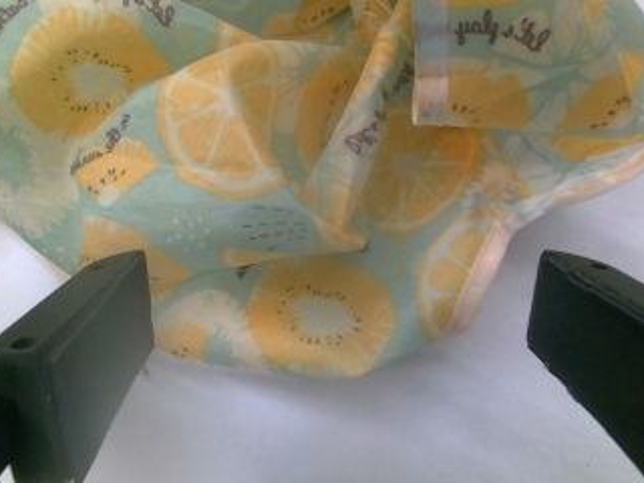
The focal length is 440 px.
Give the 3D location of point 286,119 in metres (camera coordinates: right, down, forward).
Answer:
(-0.010, -0.035, 0.127)

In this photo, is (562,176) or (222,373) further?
(222,373)

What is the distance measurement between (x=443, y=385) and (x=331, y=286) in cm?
5.5

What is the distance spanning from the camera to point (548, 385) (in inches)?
6.13

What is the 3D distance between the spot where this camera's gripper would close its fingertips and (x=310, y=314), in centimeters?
3.8

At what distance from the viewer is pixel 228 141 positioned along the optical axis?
0.112 meters

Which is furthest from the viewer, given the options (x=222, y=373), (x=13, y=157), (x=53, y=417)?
(x=222, y=373)

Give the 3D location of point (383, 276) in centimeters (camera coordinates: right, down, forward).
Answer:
(2.0, 1.2, 14.7)

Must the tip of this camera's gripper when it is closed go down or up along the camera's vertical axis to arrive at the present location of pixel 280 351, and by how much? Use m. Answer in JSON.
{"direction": "down", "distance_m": 0.027}

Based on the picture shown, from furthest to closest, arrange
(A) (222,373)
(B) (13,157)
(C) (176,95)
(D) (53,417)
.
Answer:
(A) (222,373)
(B) (13,157)
(C) (176,95)
(D) (53,417)

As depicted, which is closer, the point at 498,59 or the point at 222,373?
the point at 498,59

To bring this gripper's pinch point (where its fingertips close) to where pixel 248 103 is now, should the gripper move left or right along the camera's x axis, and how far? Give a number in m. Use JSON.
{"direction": "left", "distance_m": 0.023}

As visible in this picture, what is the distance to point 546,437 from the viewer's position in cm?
15.0

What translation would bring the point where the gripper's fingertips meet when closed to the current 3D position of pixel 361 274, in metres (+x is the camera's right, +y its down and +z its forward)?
(0.010, 0.003, 0.039)

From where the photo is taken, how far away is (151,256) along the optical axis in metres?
0.121

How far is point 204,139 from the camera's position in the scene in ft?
0.372

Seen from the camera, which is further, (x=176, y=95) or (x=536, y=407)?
(x=536, y=407)

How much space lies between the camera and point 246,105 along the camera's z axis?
0.115 meters

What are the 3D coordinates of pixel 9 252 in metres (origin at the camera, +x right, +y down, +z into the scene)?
(-0.146, 0.005, 0.196)

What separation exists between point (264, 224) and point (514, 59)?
0.081 meters

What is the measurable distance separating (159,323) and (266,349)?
4.1 cm

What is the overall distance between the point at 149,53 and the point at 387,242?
0.097 metres

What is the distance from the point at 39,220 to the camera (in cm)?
14.0

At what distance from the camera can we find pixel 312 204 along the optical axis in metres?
0.120

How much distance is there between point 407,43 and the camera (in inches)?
4.66

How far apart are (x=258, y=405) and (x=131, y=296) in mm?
94

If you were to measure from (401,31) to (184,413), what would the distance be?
150 mm
